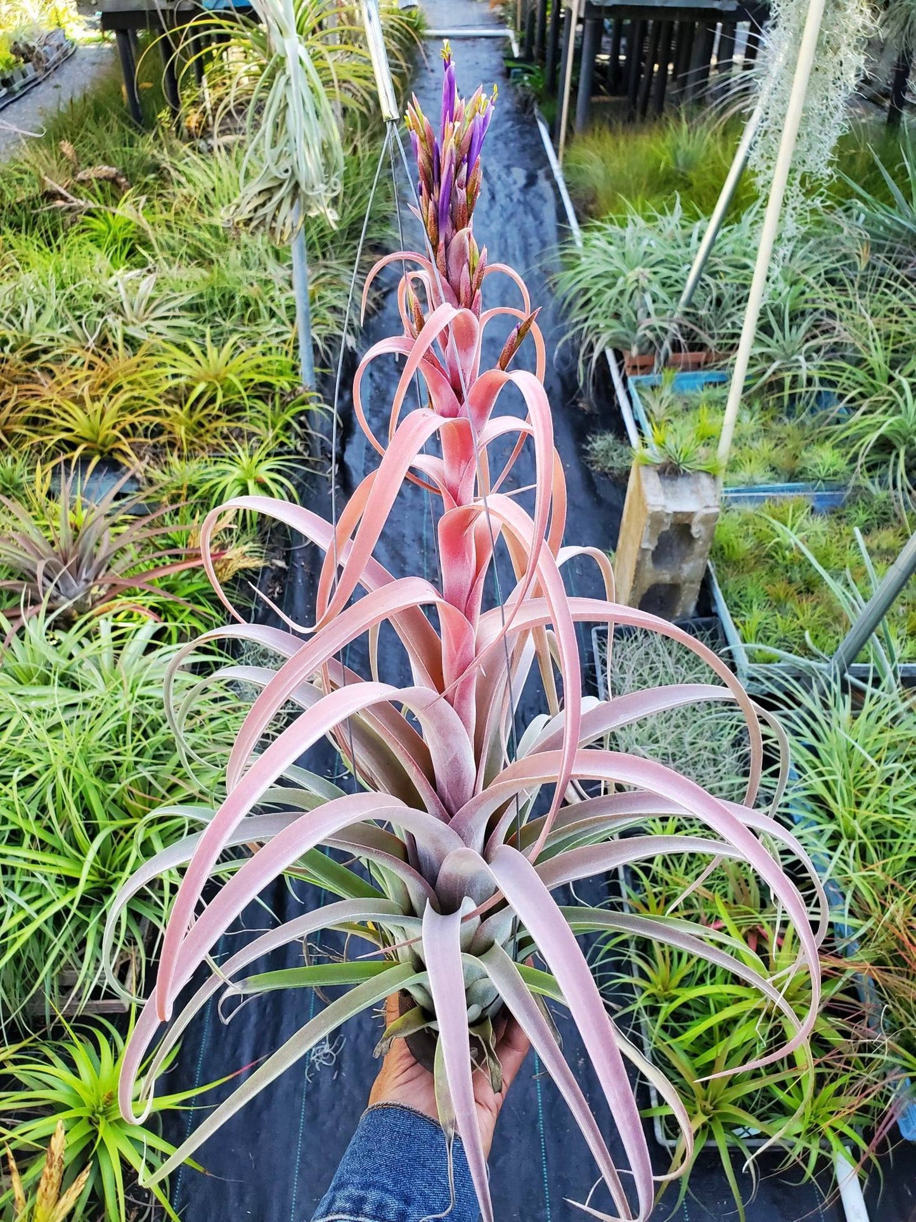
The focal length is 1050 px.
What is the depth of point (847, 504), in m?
3.080
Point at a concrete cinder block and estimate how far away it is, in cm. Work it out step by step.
Location: (665, 540)
Edges: (653, 614), (674, 475)
Apparent span = √((674 - 653)² + (614 - 475)²) = 141 px
True span ≈ 36.2 cm
Distance = focal length · true span / apparent span = 1050 · 36.2 / 141 = 269.6 cm
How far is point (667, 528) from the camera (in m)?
2.678
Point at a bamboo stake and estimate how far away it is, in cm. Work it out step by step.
Location: (718, 212)
Edges: (657, 368), (772, 75)
Apparent span = √((772 - 657)² + (368 - 75)²) = 315 px
True span ≈ 92.6 cm
Distance = focal length · true span / apparent span = 1050 · 92.6 / 315 = 308.7 cm
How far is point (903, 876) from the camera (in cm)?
223.3
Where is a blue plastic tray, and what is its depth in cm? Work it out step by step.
Location: (749, 491)
Edges: (634, 374), (839, 506)
Apparent span = √((839 - 634)² + (506 - 374)²) = 244 px
True span ≈ 72.2 cm
Distance = focal length · true span / apparent span = 1050 · 72.2 / 244 = 310.7 cm
